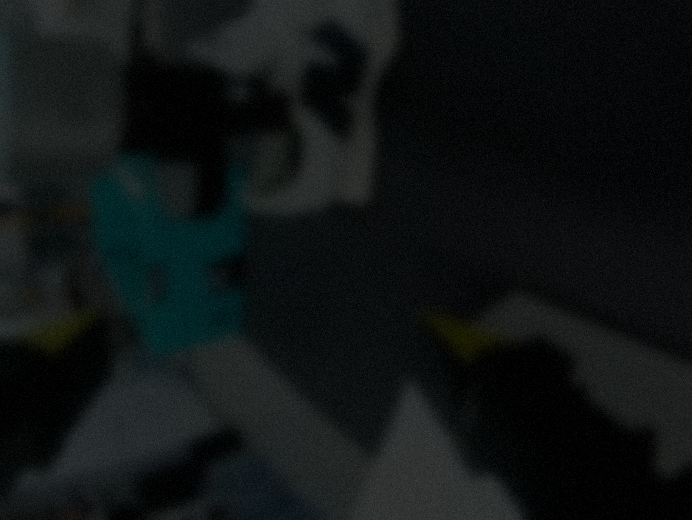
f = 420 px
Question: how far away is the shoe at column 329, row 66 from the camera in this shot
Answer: About 32 cm

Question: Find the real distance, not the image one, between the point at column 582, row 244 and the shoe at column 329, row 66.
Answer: About 25 cm

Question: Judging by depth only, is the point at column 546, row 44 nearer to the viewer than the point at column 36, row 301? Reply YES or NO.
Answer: YES

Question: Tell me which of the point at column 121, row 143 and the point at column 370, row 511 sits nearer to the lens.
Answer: The point at column 121, row 143

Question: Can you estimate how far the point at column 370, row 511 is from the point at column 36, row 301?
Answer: About 374 cm

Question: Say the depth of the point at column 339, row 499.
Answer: About 206 cm

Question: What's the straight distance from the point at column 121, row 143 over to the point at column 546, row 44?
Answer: About 31 cm

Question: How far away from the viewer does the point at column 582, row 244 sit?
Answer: About 27 cm

